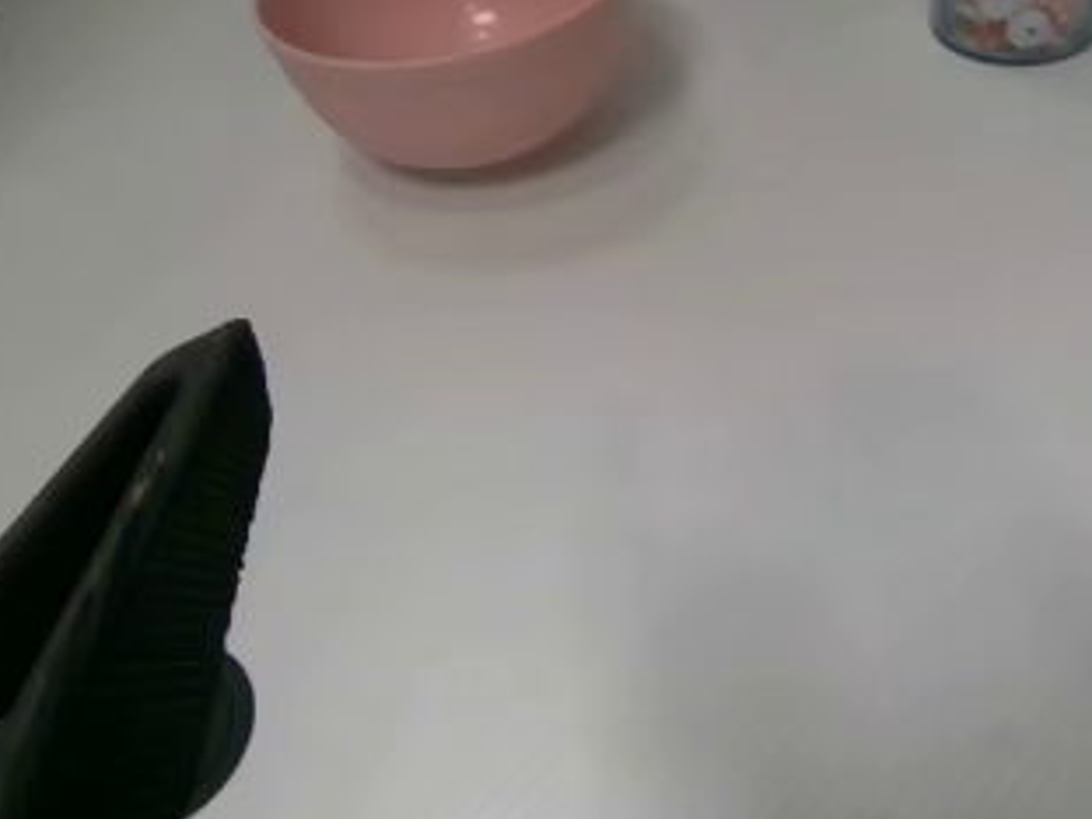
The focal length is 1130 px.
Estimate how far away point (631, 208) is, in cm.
43.0
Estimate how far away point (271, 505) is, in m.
0.350
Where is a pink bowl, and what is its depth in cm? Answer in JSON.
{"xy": [446, 1], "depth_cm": 49.9}
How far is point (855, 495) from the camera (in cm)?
32.4
